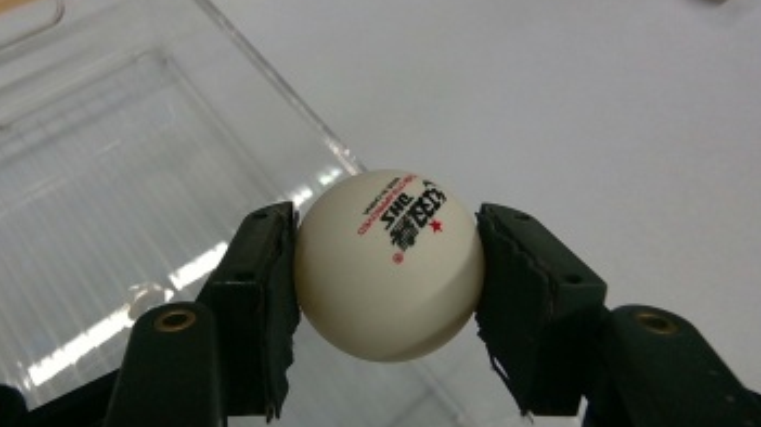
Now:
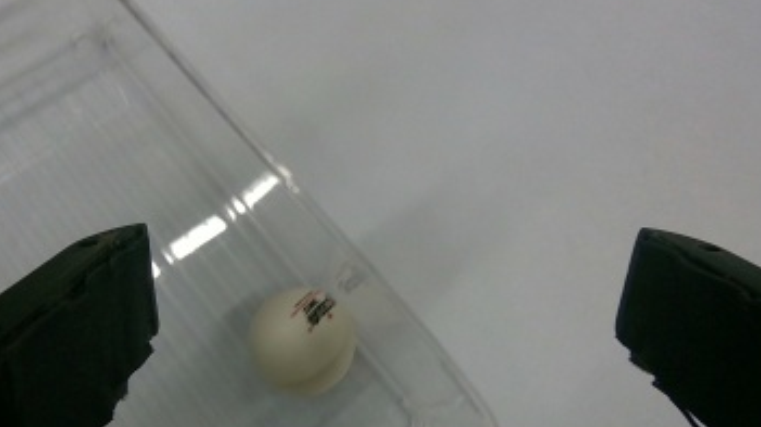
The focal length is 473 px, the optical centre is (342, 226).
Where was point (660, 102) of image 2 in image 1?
[695, 134]
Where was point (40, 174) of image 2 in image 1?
[98, 179]
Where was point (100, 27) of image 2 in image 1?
[161, 44]
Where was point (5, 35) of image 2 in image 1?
[71, 49]
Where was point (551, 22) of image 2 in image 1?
[588, 57]
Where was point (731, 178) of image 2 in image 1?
out of view
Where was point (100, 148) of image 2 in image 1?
[159, 156]
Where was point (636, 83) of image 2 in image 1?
[671, 115]
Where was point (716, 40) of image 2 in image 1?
[745, 78]
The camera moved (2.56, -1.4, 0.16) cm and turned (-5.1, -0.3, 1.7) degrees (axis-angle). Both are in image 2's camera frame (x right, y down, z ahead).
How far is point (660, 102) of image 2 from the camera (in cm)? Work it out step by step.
Same point in image 1: (695, 134)
Lens distortion: small
Without the rotation = (695, 134) rotated by (5.1, 0.3, -1.7) degrees = (703, 78)
Shift in x = 703 - 660 = 43 px
Pixels from centre = 703 - 342 = 361 px
Depth = (focal length * move right - pixels from centre * move ahead) / shift = (473 * 2.56 - 361 * 0.16) / 43 = (1210.88 - 57.76) / 43 = 1153.12 / 43 = 26.8 cm
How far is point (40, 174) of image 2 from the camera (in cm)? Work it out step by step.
Same point in image 1: (98, 179)
Lens distortion: small
Without the rotation = (98, 179) rotated by (5.1, 0.3, -1.7) degrees = (96, 144)
Shift in x = 96 - 40 = 56 px
Pixels from centre = 96 - 342 = -246 px
Depth = (focal length * move right - pixels from centre * move ahead) / shift = (473 * 2.56 - (-246) * 0.16) / 56 = (1210.88 - (-39.36)) / 56 = 1250.24 / 56 = 22.3 cm
